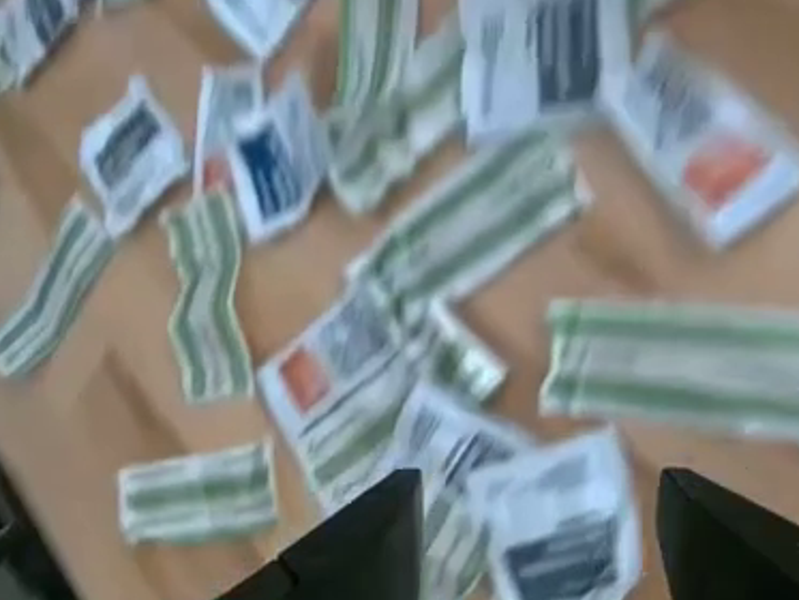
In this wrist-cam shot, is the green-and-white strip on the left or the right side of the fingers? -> Right.
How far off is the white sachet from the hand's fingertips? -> About 10.9 centimetres.
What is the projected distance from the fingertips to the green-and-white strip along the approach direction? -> About 9.1 centimetres.
